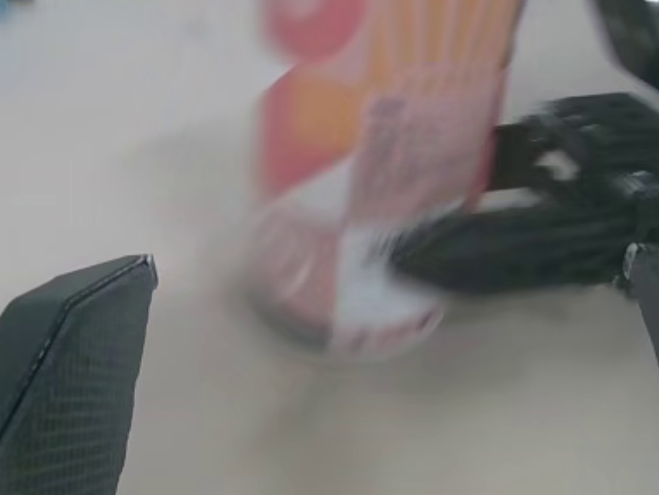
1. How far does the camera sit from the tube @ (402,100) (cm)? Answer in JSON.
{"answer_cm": 18.5}
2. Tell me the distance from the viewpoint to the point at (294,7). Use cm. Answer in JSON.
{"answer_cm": 18.2}
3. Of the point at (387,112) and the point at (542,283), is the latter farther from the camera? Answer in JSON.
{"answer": true}
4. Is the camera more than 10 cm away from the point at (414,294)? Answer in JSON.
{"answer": true}
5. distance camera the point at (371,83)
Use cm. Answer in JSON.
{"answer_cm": 18.3}
